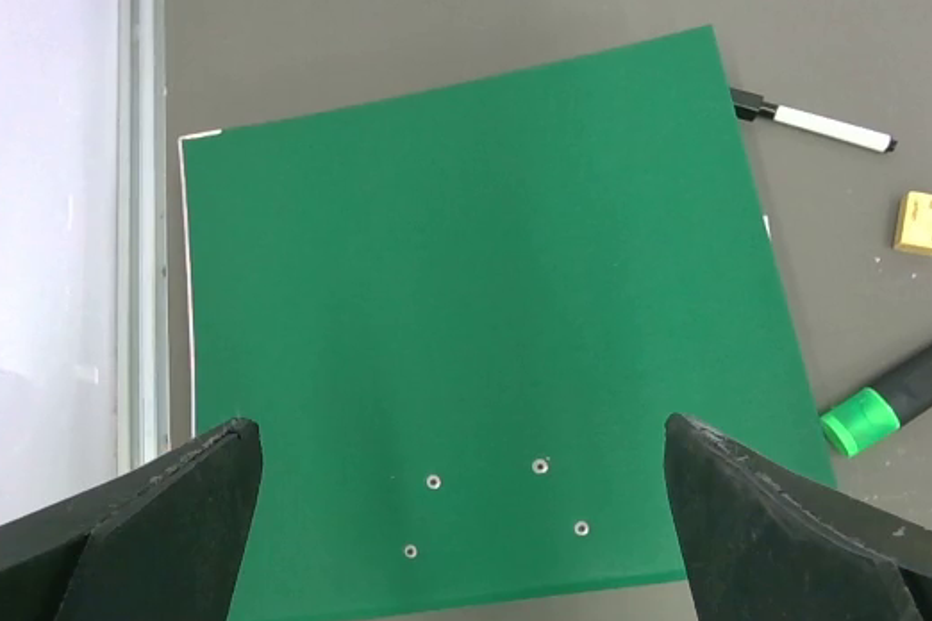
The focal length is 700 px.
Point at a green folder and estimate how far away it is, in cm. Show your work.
Location: (466, 288)
Opposite edges: (196, 408), (781, 284)
Size in the image = sqrt((781 - 196)**2 + (408 - 284)**2) = 598 px
Real size ~ 31.3 cm
Distance = focal length * real size / size in the image = 700 * 31.3 / 598 = 36.6 cm
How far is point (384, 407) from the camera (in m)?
0.363
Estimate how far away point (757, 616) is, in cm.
10.0
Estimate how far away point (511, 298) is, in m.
0.366
